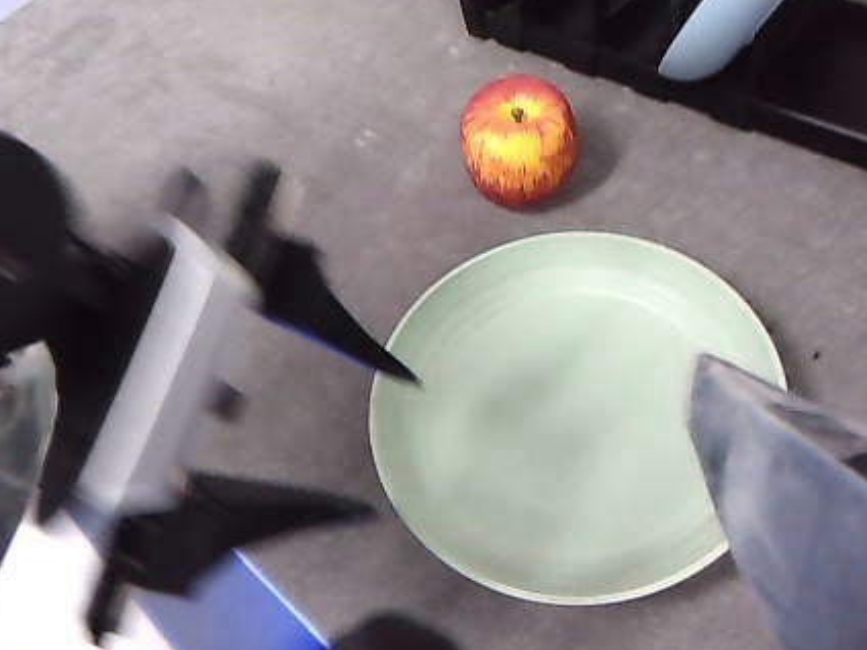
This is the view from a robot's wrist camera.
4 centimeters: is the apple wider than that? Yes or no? yes
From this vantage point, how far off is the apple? 52.1 centimeters
